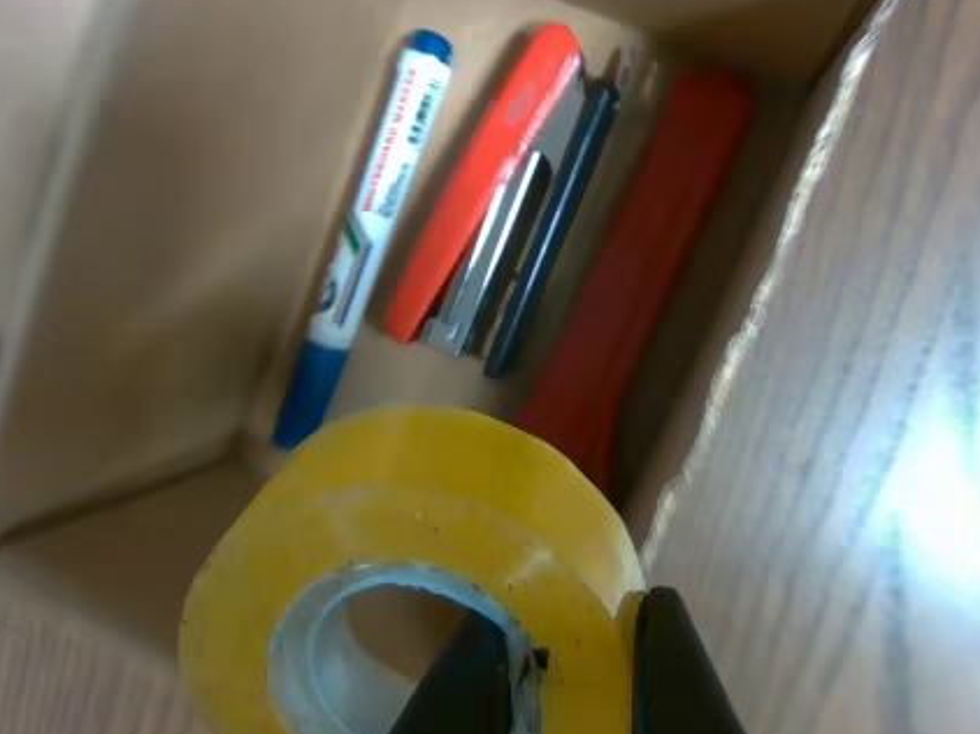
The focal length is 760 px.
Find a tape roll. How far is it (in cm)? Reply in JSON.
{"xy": [423, 500], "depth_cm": 7.8}
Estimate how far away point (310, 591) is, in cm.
8.4
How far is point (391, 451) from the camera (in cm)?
8.4
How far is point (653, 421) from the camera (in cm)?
23.5
